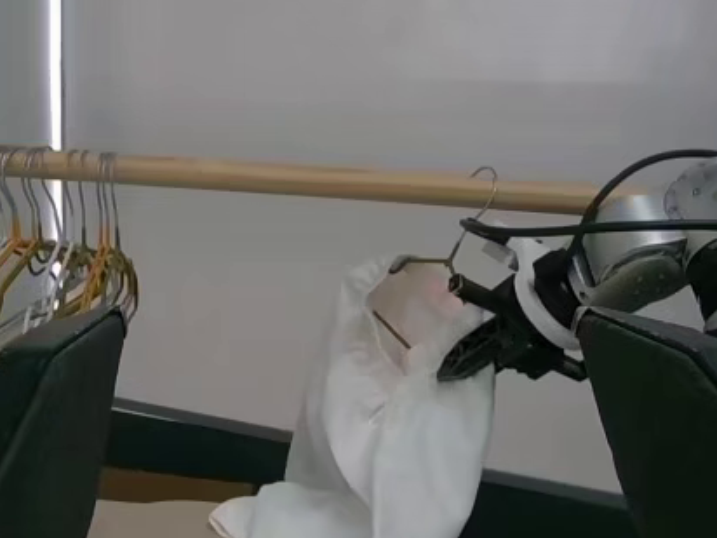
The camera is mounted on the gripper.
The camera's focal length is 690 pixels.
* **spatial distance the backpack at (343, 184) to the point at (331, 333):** no backpack in view
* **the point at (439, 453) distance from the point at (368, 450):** 5 centimetres
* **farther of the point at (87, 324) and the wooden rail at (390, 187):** the wooden rail at (390, 187)
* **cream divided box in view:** no
